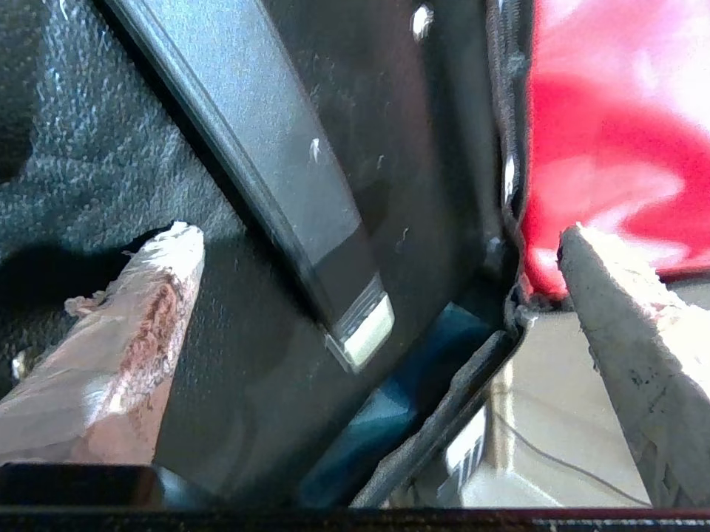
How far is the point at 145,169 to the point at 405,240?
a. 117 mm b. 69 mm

a. 117 mm

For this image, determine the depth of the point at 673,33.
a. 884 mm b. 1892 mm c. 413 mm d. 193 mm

d. 193 mm

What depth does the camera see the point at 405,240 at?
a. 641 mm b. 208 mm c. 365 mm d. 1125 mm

b. 208 mm

